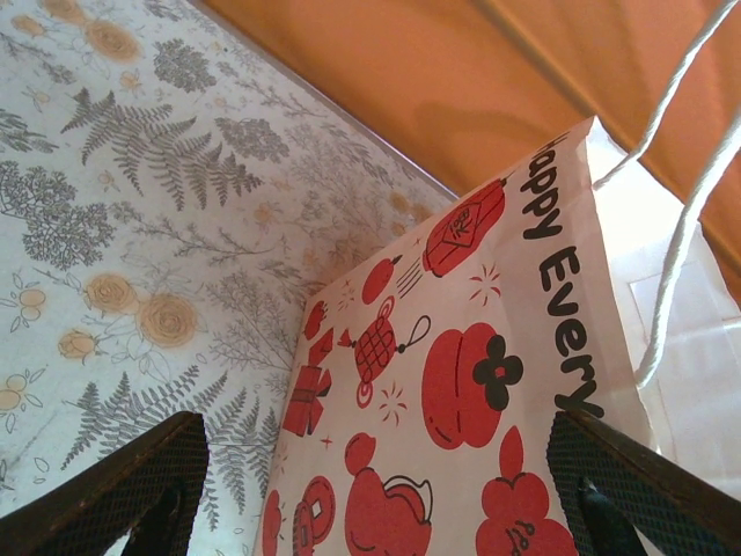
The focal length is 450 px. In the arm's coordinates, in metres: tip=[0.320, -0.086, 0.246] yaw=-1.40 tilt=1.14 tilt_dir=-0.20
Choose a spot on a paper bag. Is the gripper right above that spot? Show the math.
Paper bag: pixel (441, 356)
Spot straight below the gripper: (123, 505)
Offset right in the picture ≈ 0.088 m
Offset up in the picture ≈ 0.058 m
Picture right, in the arm's axes = (cos(yaw), sin(yaw)) = (cos(-1.40), sin(-1.40)) = (0.170, -0.985)
Picture up, in the arm's axes = (-sin(yaw), cos(yaw)) = (0.985, 0.170)
Move = offset right × picture right + offset up × picture up = 0.088 × (0.170, -0.985) + 0.058 × (0.985, 0.170) = (0.072, -0.077) m
Target = tip + move = (0.320, -0.086) + (0.072, -0.077) = (0.392, -0.163) m
Length of the move = √(0.072² + (-0.077)²) = 0.105 m
Lined up (within 0.02 m)? 0.105 ≥ 0.02, so no
